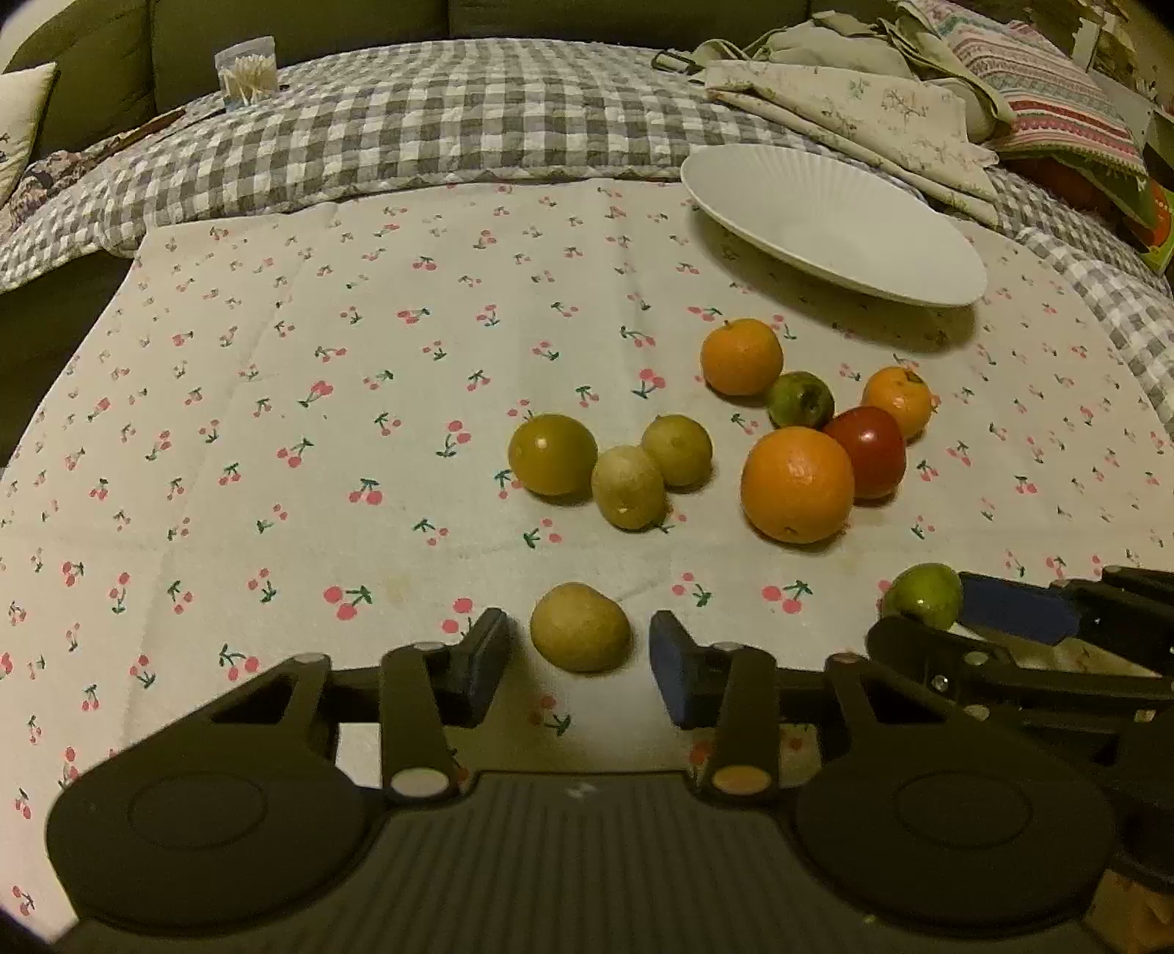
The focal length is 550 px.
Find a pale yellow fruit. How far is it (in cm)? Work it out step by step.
Position in the image: (580, 630)
Endpoints: (558, 667), (602, 595)
Size in the image = √((602 − 558)² + (667 − 595)²) = 84 px
Physical size ≈ 2.4 cm
Depth = focal length × physical size / size in the image = 550 × 2.4 / 84 = 15.7 cm
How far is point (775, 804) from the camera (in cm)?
5.7
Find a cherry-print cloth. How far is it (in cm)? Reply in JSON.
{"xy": [263, 465], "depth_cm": 20.3}
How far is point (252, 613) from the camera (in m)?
0.165
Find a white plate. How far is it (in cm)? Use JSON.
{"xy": [817, 213], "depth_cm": 33.7}
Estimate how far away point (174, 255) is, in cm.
30.8
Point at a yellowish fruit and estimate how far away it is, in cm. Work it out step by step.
Position in the image: (674, 442)
Endpoints: (659, 416), (701, 482)
Size in the image = √((701 − 659)² + (482 − 416)²) = 78 px
Physical size ≈ 2.8 cm
Depth = focal length × physical size / size in the image = 550 × 2.8 / 78 = 19.7 cm
